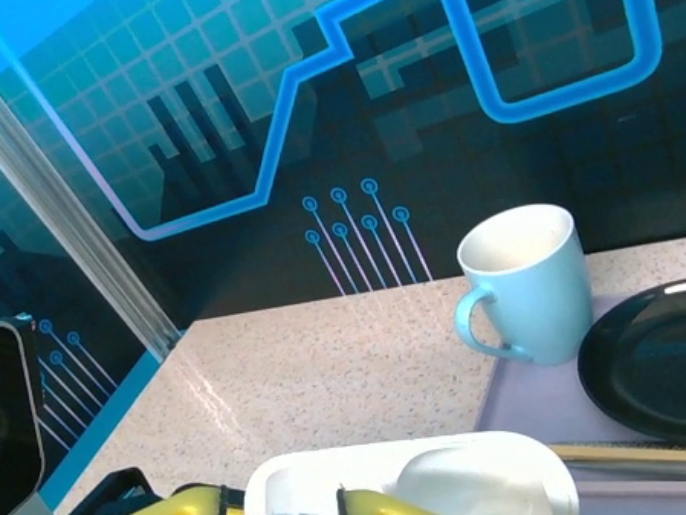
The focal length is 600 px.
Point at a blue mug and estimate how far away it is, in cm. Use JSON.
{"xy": [529, 318], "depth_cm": 43.0}
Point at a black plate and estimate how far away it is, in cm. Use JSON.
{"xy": [673, 359], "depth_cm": 39.3}
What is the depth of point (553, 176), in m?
0.519
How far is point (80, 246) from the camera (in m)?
0.815
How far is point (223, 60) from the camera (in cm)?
58.3
